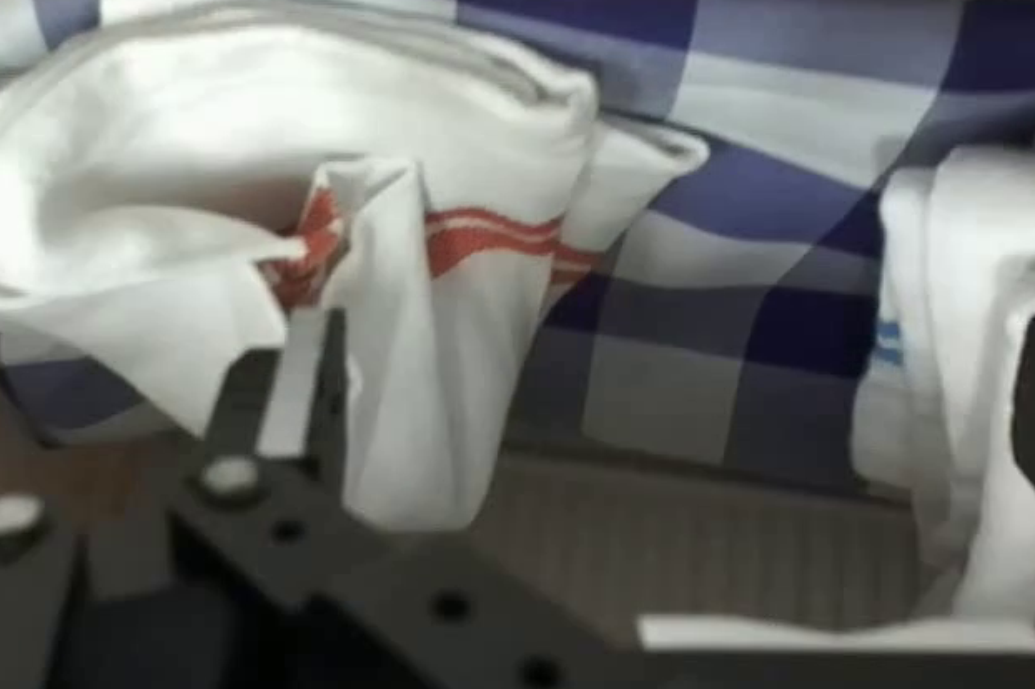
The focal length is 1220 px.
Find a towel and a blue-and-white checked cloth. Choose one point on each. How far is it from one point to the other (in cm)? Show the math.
Towel: at (263, 153), depth ≈ 23.1 cm
Blue-and-white checked cloth: at (832, 75), depth ≈ 22.1 cm
Offset across the image ≈ 10.6 cm
Depth offset = 23.1 - 22.1 = 1.0 cm
Distance = sqrt(offset across the image^2 + depth offset^2) = sqrt(10.6^2 + 1.0^2) = 10.6 cm
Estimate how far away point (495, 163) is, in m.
0.231
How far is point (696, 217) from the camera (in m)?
0.276
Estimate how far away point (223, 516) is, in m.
0.109
